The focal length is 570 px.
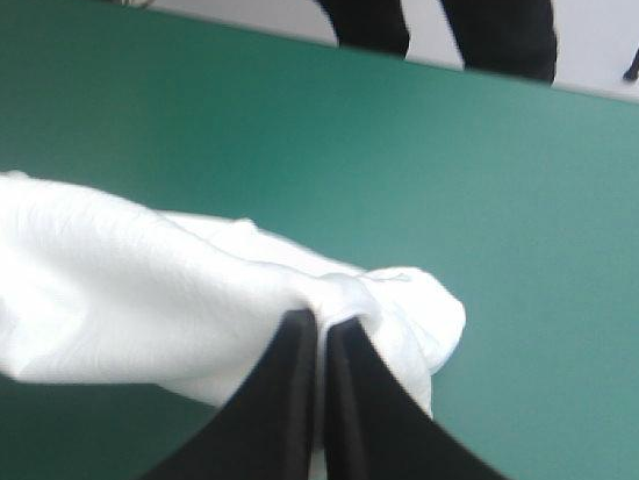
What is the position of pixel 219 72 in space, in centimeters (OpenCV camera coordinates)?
(-7.8, -13.0, 43.7)

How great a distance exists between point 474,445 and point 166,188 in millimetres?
253

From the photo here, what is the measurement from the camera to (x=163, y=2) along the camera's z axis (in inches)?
57.03

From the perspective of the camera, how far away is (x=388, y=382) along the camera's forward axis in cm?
9.1

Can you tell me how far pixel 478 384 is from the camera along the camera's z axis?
33.8cm

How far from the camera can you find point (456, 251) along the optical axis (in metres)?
0.369

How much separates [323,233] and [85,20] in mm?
277

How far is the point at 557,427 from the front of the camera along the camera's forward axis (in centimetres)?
32.8

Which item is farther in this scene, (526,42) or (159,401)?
(526,42)

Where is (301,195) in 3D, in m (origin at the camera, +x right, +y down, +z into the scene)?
(-0.012, -0.030, 0.391)

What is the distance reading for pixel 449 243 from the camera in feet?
1.219

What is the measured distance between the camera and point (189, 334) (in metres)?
0.157

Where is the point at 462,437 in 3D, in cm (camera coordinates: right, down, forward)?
(7.9, 10.9, 32.9)

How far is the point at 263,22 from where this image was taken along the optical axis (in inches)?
55.25

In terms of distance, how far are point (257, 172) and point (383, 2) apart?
0.635 meters

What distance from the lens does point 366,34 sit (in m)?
0.963

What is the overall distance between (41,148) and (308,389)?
393mm

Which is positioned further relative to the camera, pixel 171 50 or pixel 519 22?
pixel 519 22

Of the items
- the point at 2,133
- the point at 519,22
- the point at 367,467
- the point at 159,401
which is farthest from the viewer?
the point at 519,22

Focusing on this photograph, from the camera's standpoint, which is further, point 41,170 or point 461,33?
point 461,33

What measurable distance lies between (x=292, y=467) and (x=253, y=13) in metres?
1.485

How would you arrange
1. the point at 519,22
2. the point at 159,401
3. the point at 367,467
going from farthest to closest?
the point at 519,22
the point at 159,401
the point at 367,467

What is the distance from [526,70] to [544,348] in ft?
2.049
